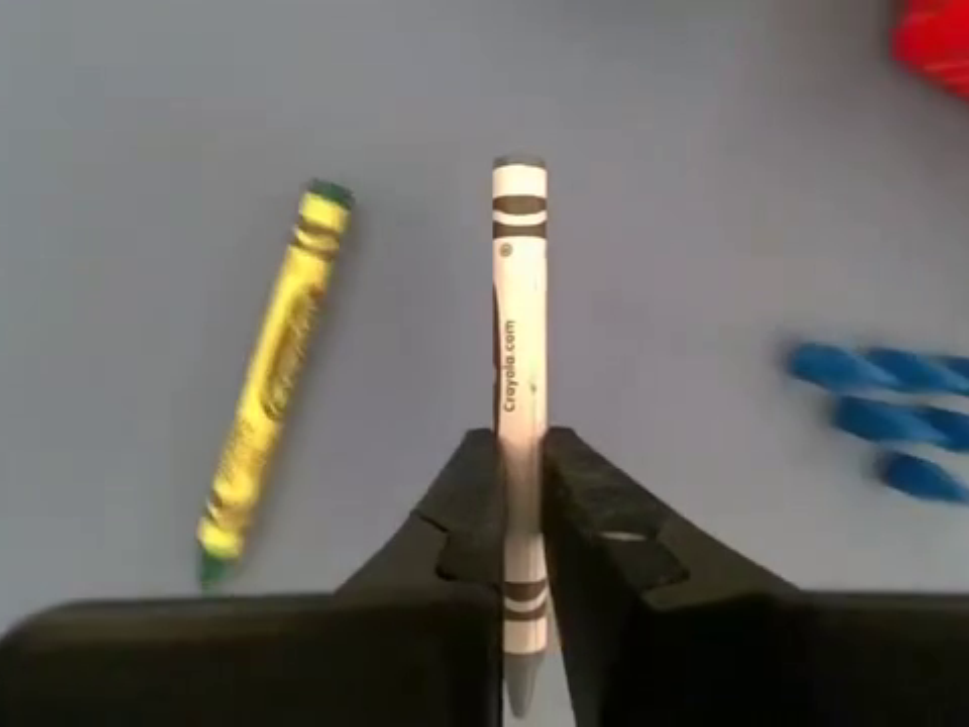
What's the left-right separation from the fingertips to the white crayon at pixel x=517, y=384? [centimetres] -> Left: 0.2cm
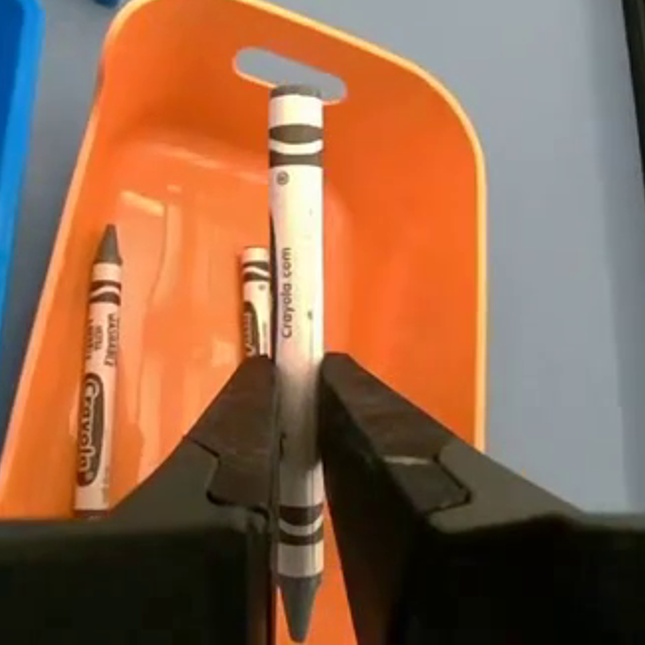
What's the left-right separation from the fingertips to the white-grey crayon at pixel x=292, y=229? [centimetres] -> Left: 0.2cm
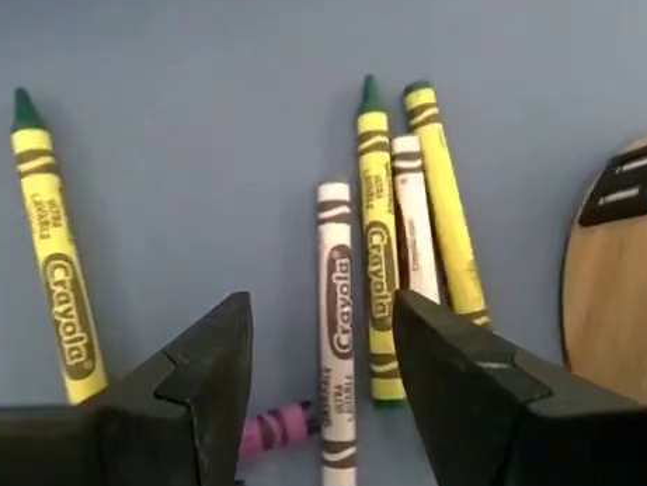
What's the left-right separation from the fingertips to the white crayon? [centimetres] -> Right: 0.4cm
